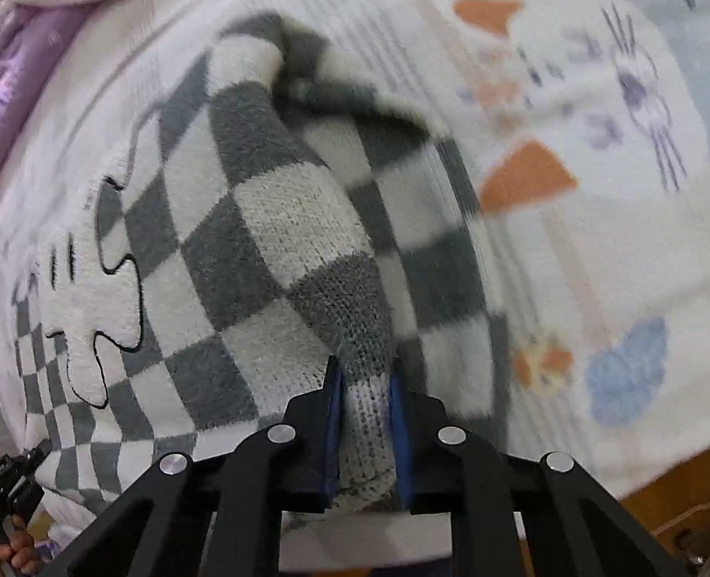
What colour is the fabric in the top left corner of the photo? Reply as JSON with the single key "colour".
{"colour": "purple"}
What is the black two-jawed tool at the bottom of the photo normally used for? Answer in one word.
Gripping
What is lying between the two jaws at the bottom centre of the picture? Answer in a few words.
A checked knit fabric item
How far into the scene is the grey-and-white checked knit garment near (225,262), counting from the camera? Give it in mm.
152 millimetres.
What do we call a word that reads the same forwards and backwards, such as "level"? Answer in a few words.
A palindrome
